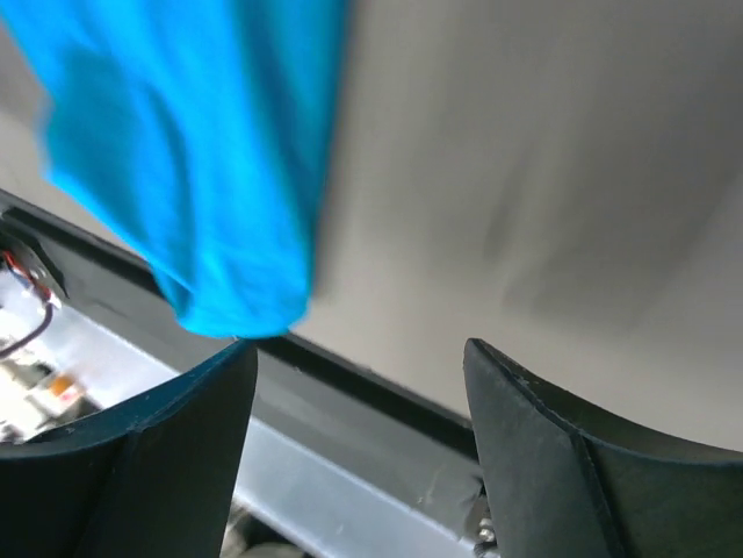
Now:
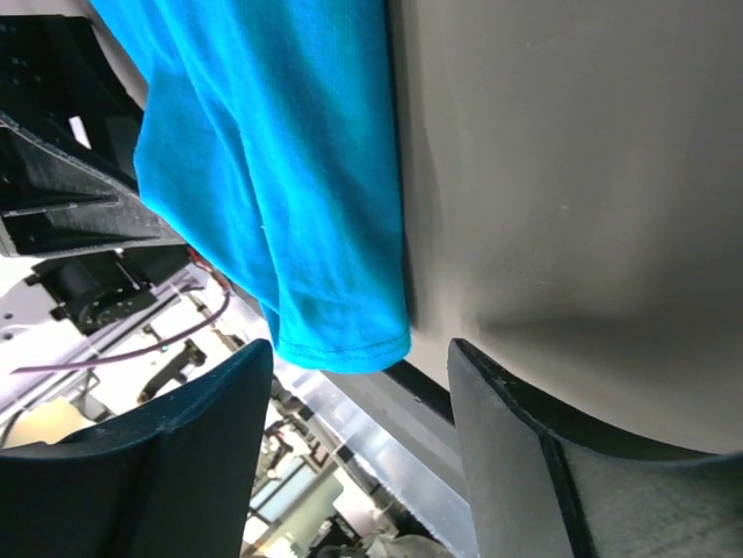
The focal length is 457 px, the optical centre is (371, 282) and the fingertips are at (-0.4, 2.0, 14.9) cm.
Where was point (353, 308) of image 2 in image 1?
[280, 268]
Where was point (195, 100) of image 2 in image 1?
[119, 84]
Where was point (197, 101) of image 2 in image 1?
[123, 85]
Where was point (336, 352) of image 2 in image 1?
[252, 315]
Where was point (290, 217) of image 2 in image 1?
[235, 191]
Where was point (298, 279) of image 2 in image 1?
[229, 245]
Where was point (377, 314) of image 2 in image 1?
[296, 277]
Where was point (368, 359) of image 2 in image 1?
[280, 322]
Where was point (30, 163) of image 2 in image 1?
out of view
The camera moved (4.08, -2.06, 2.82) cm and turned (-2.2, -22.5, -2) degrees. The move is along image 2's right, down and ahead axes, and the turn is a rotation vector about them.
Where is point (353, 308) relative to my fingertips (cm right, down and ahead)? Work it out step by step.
Same point in image 1: (280, 268)
Lens distortion: small
Corrected for the turn = (280, 268) rotated by (2.2, 22.5, 2) degrees = (463, 250)
Shift in x = 463 − 353 = 110 px
Pixels from centre = 463 − 371 = 92 px
Depth = (focal length × move right − pixels from centre × move ahead) / shift = (457 × 4.08 − 92 × 2.82) / 110 = (1864.56 − 259.44) / 110 = 1605.12 / 110 = 14.6 cm
Right of the camera = (x − centre x) × depth / focal length = (353 − 371) × 14.6 / 457 = -0.6 cm
Down from the camera = (y − centre y) × depth / focal length = (308 − 282) × 14.6 / 457 = 0.8 cm
From the fingertips = (right, down, depth) − fingertips = (-0.6, 0.8, 14.6) − (-0.4, 2.0, 14.9) = (-0.2, -1.2, -0.3) cm
Between the fingers? maybe
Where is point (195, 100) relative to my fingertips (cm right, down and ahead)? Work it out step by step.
Same point in image 1: (119, 84)
Lens distortion: small
Corrected for the turn = (119, 84) rotated by (2.2, 22.5, 2) degrees = (324, 83)
Shift in x = 324 − 195 = 129 px
Pixels from centre = 324 − 371 = -47 px
Depth = (focal length × move right − pixels from centre × move ahead) / shift = (457 × 4.08 − (-47) × 2.82) / 129 = (1864.56 − (-132.54)) / 129 = 1997.1 / 129 = 15.5 cm
Right of the camera = (x − centre x) × depth / focal length = (195 − 371) × 15.5 / 457 = -6.0 cm
Down from the camera = (y − centre y) × depth / focal length = (100 − 282) × 15.5 / 457 = -6.2 cm
From the fingertips = (right, down, depth) − fingertips = (-6.0, -6.2, 15.5) − (-0.4, 2.0, 14.9) = (-5.6, -8.2, 0.6) cm
Between the fingers? no
